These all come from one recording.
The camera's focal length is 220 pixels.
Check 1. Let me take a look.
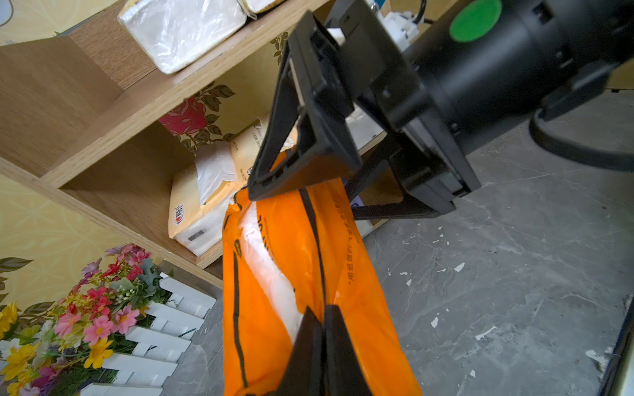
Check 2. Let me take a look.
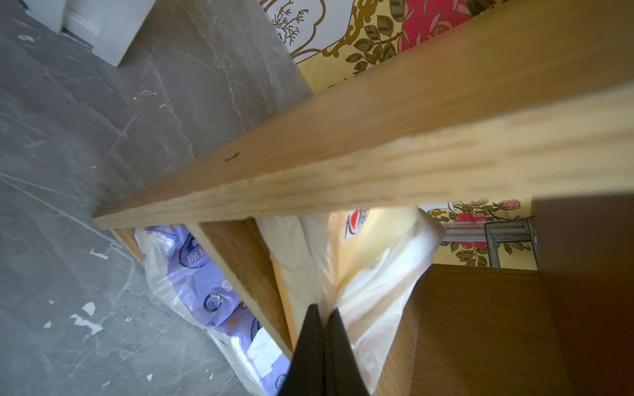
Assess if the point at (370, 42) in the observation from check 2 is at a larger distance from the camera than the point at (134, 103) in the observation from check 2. yep
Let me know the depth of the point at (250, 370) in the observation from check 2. 20 cm or so.
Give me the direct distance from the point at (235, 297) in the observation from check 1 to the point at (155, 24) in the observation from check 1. Just about 21 cm.
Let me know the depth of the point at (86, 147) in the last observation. About 19 cm.
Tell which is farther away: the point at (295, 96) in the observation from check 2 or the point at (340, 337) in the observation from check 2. That's the point at (295, 96) in the observation from check 2.
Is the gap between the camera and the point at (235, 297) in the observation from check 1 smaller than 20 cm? yep
